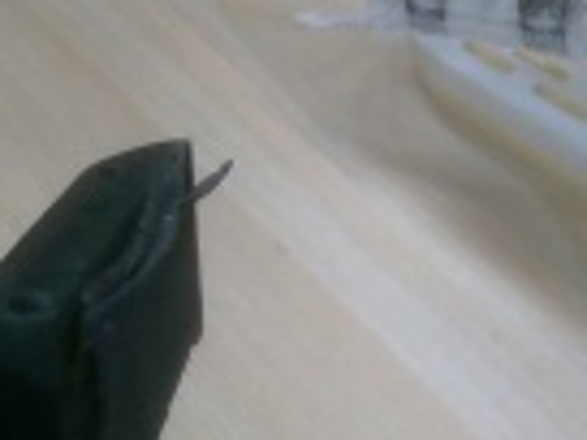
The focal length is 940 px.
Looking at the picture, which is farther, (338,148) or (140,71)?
(140,71)

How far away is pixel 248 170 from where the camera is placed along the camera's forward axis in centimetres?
31.7

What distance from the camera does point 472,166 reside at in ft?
0.976

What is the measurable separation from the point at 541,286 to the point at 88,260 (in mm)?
212

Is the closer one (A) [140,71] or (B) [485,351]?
(B) [485,351]

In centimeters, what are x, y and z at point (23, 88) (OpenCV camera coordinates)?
(-10.1, -5.1, 36.4)

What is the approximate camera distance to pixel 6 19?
15.35 inches

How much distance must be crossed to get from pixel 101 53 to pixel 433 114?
135mm

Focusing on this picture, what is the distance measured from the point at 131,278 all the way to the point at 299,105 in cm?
25.4

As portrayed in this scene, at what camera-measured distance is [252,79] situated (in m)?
0.341

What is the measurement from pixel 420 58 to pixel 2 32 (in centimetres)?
17.5

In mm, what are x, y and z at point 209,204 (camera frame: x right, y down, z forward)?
(-27, -6, 312)

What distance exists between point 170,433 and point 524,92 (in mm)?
145

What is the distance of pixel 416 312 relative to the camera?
10.77 inches

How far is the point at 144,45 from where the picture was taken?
0.364 metres

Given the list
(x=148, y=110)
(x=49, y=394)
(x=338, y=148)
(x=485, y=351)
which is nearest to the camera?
(x=49, y=394)

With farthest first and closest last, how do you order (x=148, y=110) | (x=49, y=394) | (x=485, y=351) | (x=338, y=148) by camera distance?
(x=148, y=110) → (x=338, y=148) → (x=485, y=351) → (x=49, y=394)

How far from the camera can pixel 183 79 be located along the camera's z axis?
34.8 centimetres

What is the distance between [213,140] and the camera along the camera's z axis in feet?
1.077

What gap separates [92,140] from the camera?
34.0 centimetres

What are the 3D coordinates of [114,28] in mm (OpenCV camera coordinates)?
(-69, -76, 373)

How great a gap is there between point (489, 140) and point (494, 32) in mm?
63
